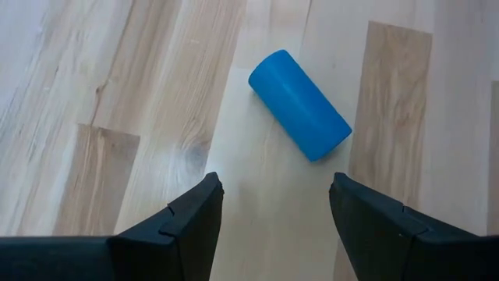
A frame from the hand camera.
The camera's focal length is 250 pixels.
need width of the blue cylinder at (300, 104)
2.8 centimetres
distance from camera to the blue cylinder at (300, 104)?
13.6 centimetres
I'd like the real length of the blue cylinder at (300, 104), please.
6.1 centimetres
